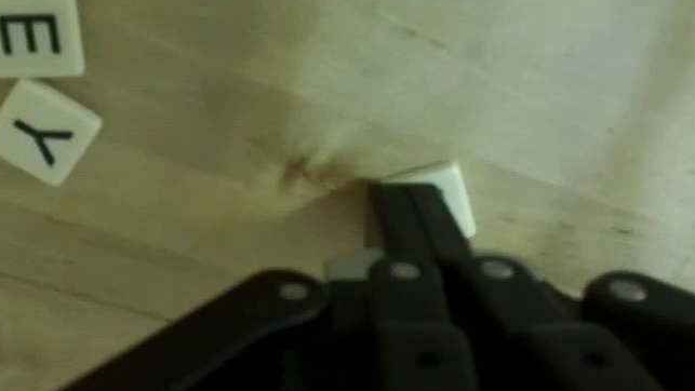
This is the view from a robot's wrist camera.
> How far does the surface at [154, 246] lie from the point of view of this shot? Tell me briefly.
Maybe 17.8 centimeters.
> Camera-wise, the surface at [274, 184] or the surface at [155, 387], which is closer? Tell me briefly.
The surface at [155, 387], I think.
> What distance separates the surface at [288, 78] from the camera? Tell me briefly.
It's 16.0 centimeters away.
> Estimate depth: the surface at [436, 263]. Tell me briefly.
About 13.8 centimeters from the camera.
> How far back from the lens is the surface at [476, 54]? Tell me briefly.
Roughly 16.2 centimeters.
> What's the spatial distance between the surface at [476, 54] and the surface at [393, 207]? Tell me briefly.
Looks like 3.5 centimeters.
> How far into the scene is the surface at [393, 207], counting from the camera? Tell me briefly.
Looks like 15.6 centimeters.
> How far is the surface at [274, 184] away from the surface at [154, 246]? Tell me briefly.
Around 3.2 centimeters.
